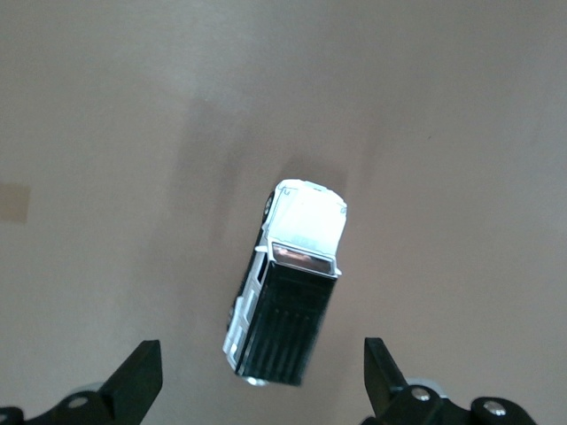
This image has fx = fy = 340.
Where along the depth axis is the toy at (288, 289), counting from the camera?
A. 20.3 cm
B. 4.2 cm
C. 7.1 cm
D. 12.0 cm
A.
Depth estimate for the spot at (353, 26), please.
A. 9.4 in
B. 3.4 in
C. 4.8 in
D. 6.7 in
A.
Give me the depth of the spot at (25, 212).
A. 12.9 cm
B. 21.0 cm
B.
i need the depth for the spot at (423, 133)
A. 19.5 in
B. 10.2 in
B.
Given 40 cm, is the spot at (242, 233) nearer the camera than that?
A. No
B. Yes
B.
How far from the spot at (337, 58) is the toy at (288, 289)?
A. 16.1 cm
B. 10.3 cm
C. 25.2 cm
A.
